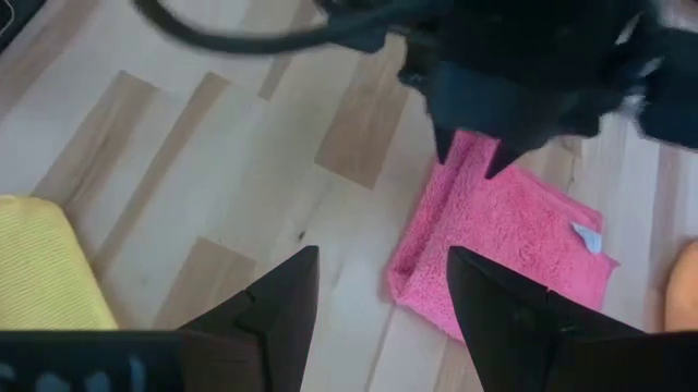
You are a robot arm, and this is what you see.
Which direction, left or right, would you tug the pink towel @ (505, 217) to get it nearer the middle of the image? Left.
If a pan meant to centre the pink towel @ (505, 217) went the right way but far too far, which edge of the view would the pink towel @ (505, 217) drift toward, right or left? Left.
